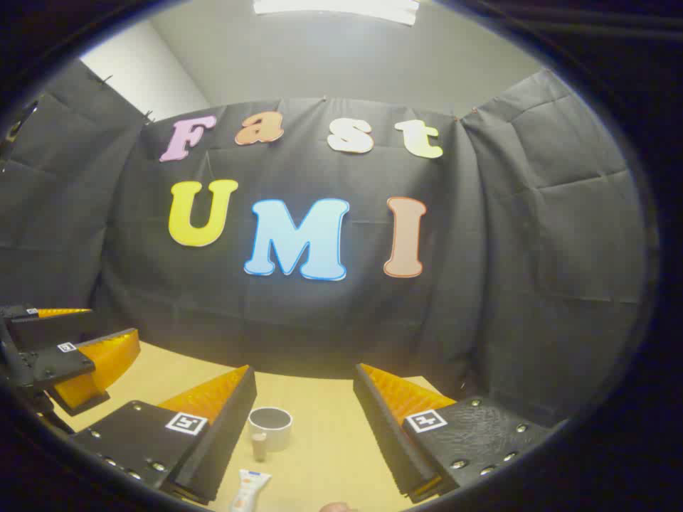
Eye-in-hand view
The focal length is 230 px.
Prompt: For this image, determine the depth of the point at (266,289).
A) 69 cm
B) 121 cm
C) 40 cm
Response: A)

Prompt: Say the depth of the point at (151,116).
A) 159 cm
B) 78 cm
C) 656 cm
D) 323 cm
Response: B)

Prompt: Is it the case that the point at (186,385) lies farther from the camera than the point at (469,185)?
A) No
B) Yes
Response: A)

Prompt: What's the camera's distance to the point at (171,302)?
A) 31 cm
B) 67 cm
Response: B)

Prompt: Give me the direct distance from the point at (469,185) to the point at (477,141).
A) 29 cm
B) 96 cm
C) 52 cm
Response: A)

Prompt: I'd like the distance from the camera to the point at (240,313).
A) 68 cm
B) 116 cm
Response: A)

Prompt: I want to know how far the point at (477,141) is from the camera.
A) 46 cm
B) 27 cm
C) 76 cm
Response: C)

